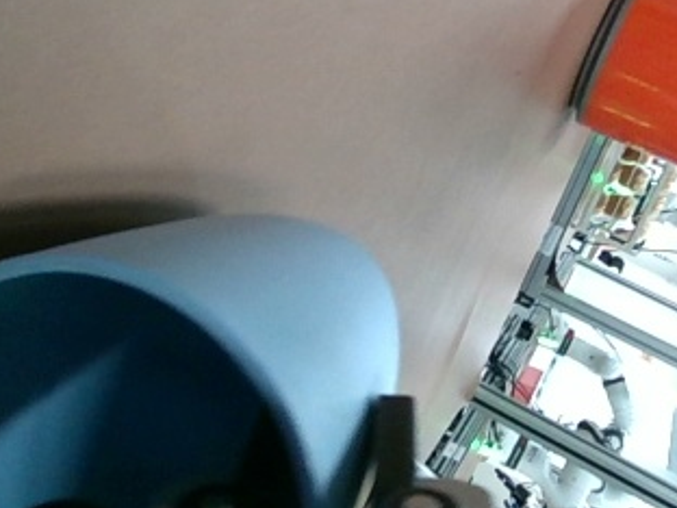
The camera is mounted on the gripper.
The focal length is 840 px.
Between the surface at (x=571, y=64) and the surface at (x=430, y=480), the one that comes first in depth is the surface at (x=430, y=480).
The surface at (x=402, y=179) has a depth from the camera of 15 inches.
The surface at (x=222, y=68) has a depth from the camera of 7 inches.
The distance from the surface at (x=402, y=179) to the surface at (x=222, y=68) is 8 inches.
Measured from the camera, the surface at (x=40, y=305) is 6 inches away.
